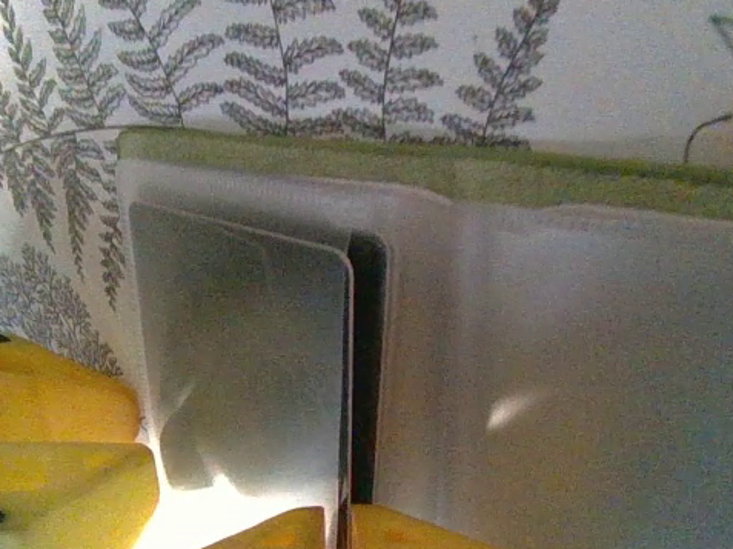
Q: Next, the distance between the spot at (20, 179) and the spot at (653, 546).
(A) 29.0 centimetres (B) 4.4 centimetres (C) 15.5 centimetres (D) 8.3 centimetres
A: (C) 15.5 centimetres
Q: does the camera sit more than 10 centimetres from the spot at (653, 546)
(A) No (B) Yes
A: (A) No
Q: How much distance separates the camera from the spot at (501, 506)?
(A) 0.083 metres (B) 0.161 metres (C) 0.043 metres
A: (A) 0.083 metres
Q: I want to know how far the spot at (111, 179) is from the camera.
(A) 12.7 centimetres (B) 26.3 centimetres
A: (A) 12.7 centimetres
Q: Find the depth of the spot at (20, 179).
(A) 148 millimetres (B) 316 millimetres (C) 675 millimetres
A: (A) 148 millimetres
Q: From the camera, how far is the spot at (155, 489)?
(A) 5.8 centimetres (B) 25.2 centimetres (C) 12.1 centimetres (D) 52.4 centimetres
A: (C) 12.1 centimetres
